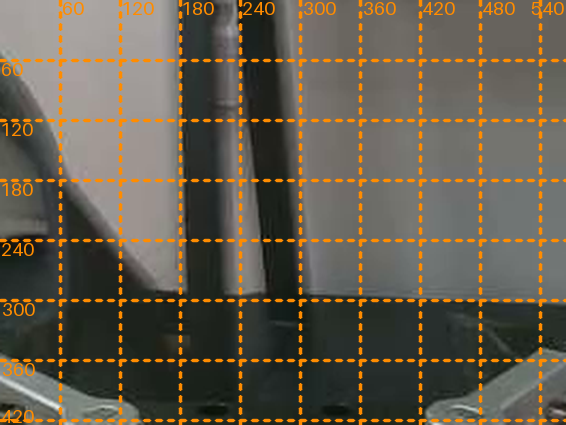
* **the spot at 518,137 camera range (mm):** 924
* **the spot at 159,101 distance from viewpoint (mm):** 1080
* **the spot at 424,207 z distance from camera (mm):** 986
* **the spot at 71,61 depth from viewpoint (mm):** 1113
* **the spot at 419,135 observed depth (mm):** 963
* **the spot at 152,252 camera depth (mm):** 1143
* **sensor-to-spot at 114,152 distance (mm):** 1129
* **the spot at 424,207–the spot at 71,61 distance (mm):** 509
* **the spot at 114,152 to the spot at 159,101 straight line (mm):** 105
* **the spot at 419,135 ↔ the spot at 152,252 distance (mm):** 405
